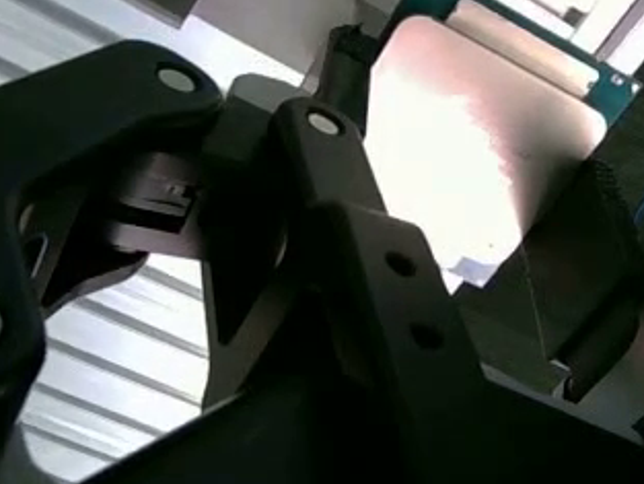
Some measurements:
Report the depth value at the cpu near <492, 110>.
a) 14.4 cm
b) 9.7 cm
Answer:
a
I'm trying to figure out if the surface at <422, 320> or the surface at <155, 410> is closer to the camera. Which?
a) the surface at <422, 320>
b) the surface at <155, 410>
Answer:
a
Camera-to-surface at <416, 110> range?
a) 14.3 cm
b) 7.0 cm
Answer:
a
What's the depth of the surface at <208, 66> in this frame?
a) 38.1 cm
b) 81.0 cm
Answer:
a
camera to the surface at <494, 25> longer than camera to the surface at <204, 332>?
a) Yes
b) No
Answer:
b
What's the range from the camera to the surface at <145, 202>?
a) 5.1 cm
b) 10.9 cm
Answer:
b
